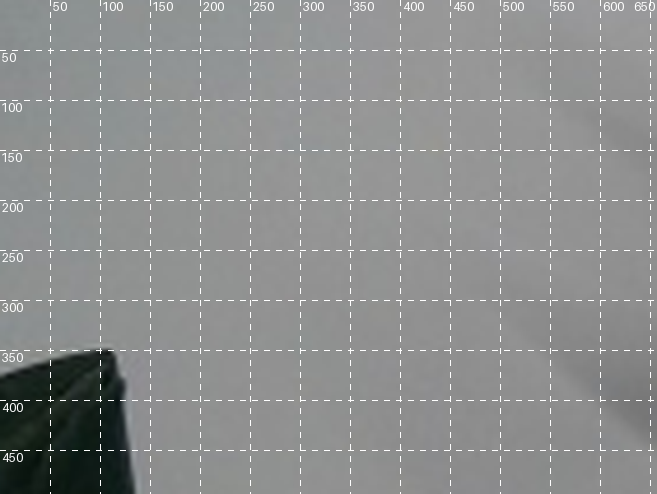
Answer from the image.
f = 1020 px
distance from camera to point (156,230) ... 272 millimetres
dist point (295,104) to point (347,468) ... 114 millimetres
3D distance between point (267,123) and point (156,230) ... 43 millimetres
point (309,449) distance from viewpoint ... 223 millimetres
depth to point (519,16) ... 296 millimetres
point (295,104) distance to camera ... 291 millimetres
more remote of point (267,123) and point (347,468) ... point (267,123)
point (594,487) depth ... 202 millimetres
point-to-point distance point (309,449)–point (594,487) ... 62 millimetres
